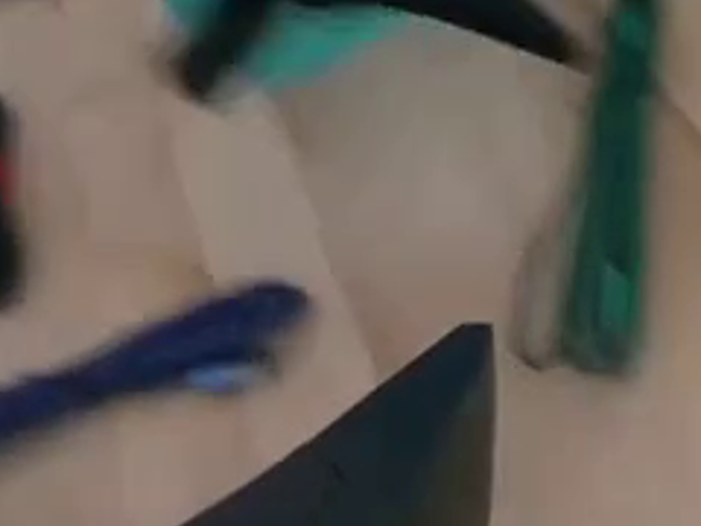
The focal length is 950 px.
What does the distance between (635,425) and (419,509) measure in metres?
0.227

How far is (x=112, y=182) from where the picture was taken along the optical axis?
435 mm

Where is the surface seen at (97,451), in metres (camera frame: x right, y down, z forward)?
(-0.085, 0.065, 0.363)

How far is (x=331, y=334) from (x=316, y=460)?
0.270 metres

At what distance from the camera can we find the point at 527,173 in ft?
1.121

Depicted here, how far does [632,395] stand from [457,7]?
0.128m

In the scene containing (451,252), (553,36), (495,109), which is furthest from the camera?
(495,109)

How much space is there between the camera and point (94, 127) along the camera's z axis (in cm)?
46.0

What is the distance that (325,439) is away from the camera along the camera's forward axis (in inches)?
3.08

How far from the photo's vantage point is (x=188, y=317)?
364 millimetres

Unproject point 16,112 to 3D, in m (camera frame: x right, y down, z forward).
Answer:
(-0.154, -0.073, 0.491)

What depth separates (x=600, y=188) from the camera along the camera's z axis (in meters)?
0.315

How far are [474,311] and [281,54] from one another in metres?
0.154

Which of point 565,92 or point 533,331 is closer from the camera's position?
point 533,331

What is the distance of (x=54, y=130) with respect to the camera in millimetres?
471

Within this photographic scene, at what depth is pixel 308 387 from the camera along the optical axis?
0.337 meters

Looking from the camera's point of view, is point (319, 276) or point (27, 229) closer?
point (319, 276)

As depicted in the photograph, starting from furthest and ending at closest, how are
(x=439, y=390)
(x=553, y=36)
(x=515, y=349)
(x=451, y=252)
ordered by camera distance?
(x=451, y=252)
(x=515, y=349)
(x=553, y=36)
(x=439, y=390)

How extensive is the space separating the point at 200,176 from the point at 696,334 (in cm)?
22.0

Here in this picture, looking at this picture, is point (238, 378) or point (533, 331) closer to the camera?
point (533, 331)

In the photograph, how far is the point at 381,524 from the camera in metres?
0.064

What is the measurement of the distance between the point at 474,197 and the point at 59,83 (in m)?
0.237

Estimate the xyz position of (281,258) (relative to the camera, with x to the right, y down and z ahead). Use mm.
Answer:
(-24, -2, 371)
